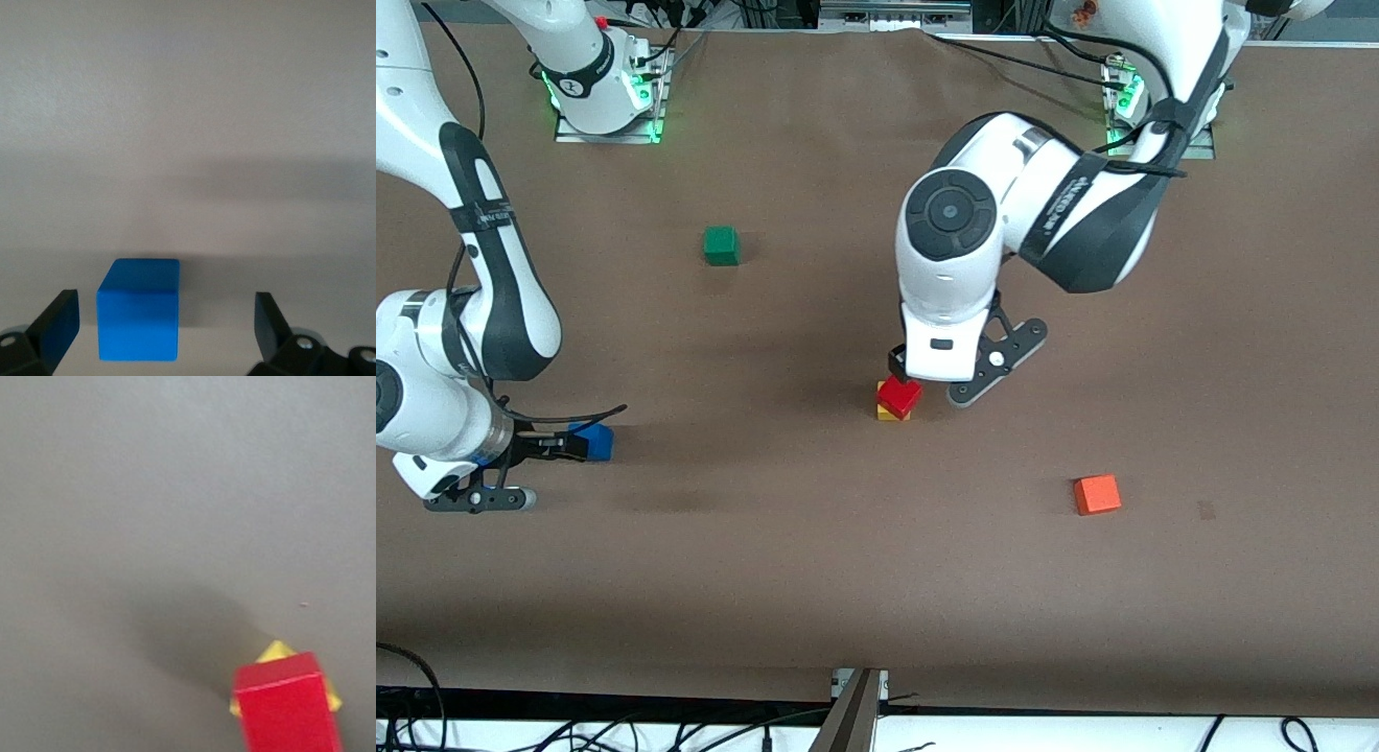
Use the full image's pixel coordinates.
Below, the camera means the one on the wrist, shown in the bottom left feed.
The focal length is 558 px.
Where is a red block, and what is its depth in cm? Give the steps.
Position in the image: (287, 712)
Endpoints: (242, 722), (326, 703)
Size in the image = √((326 - 242)² + (722 - 703)²) = 86 px
True size ≈ 4.6 cm
Depth = focal length · true size / size in the image = 558 · 4.6 / 86 = 29.8 cm
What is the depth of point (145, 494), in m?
0.391
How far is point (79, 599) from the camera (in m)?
0.405
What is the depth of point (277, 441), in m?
0.378
